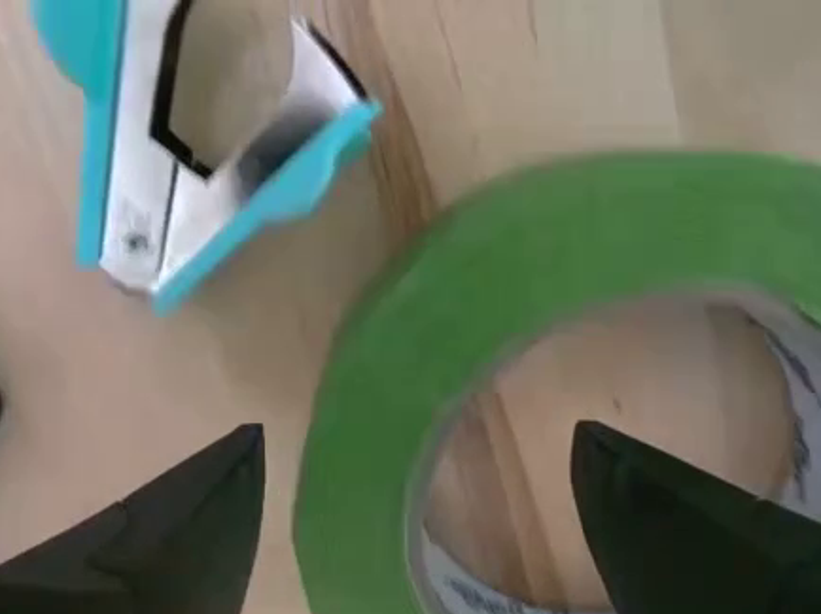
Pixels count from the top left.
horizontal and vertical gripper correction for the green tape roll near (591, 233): Right by 2.3 centimetres, then up by 3.9 centimetres.
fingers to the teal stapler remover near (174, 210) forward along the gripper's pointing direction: 0.5 centimetres.
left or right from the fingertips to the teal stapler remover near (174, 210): Left.
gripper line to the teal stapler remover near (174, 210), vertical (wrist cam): Up by 4.1 centimetres.
